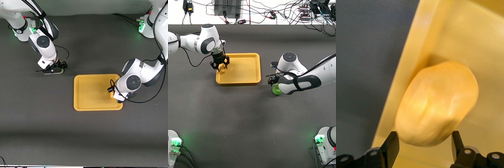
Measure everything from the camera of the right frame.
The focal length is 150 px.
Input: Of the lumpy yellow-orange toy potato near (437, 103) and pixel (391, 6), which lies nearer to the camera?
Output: lumpy yellow-orange toy potato near (437, 103)
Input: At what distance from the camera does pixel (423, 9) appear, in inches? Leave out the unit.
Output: 5
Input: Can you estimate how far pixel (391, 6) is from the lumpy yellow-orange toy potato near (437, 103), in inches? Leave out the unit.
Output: 4
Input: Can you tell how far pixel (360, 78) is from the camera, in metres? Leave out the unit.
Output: 0.18
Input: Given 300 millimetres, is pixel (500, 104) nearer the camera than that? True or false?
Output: true
